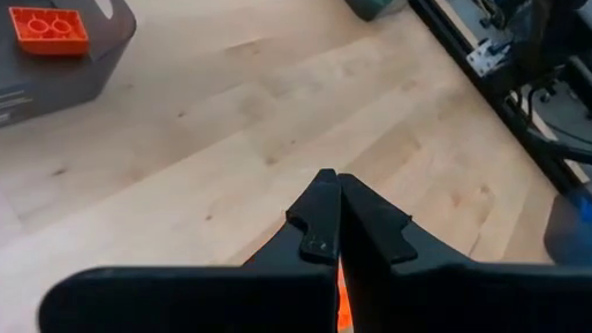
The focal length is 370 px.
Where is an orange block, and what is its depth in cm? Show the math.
Location: (48, 28)
Opposite edges: (47, 54), (50, 9)
Size in the image = sqrt((50 - 47)^2 + (54 - 9)^2) = 45 px
Real size: about 3.8 cm
Distance from the camera = focal length * real size / size in the image = 370 * 3.8 / 45 = 31.2 cm
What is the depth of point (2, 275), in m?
0.232
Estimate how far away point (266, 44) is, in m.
0.471
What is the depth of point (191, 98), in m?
0.372
